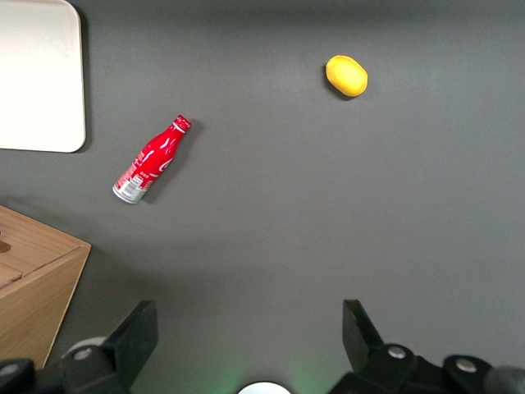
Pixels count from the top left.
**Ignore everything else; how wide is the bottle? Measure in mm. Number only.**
51

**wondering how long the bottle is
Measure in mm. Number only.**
191

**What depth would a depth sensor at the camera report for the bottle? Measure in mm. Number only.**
558

